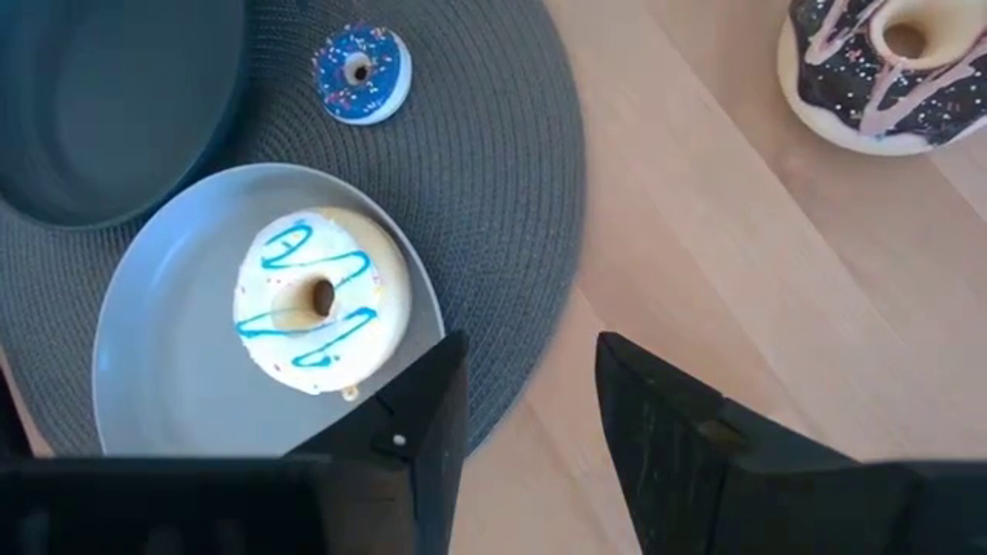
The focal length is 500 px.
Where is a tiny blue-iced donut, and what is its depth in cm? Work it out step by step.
Location: (361, 62)
Endpoints: (315, 74), (410, 74)
Size in pixels = 410 − 315 = 95 px
True size ≈ 4.8 cm
Distance from the camera = focal length × true size ÷ size in pixels = 500 × 4.8 ÷ 95 = 25.3 cm
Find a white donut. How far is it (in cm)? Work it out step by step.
Location: (316, 347)
Endpoints: (281, 382), (363, 217)
Size in pixels = √((363 − 281)² + (382 − 217)²) = 184 px
True size ≈ 8.2 cm
Distance from the camera = focal length × true size ÷ size in pixels = 500 × 8.2 ÷ 184 = 22.3 cm
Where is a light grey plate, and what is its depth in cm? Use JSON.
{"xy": [187, 401], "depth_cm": 27.3}
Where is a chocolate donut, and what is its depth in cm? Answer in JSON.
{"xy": [892, 102], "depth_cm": 17.4}
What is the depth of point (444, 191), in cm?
24.5
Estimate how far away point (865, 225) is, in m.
0.200
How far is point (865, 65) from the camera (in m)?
0.177
